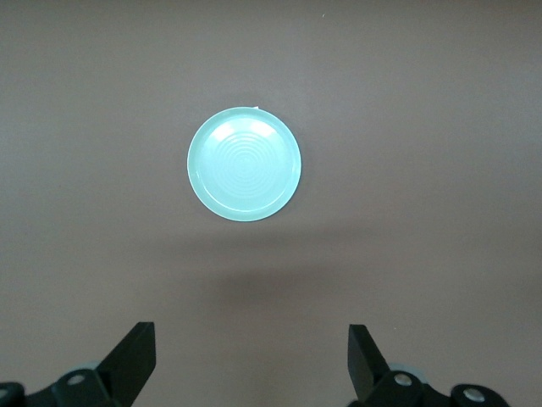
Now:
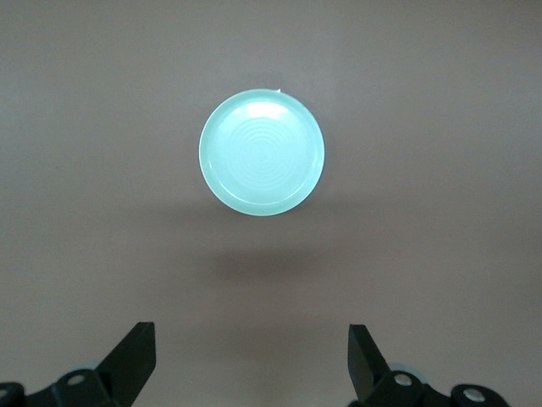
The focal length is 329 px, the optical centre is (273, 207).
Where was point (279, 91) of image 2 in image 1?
[257, 108]
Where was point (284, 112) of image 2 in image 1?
[263, 126]
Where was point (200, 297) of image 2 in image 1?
[193, 301]
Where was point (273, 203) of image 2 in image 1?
[256, 209]
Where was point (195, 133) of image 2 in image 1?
[183, 149]
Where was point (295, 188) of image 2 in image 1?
[277, 195]
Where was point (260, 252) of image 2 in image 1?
[247, 256]
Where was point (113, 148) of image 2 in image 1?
[109, 166]
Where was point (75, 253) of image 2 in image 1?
[76, 263]
